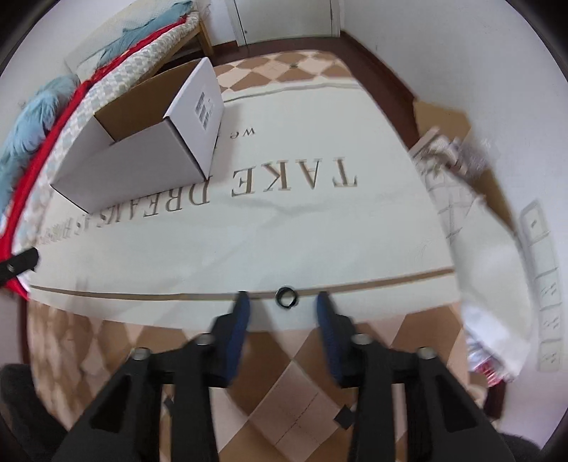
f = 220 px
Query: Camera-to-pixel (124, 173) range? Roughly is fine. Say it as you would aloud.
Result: Fourteen centimetres.
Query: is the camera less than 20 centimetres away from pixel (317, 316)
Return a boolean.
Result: True
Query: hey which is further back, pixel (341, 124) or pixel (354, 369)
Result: Pixel (341, 124).
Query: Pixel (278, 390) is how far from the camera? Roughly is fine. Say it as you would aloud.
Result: Eleven centimetres.
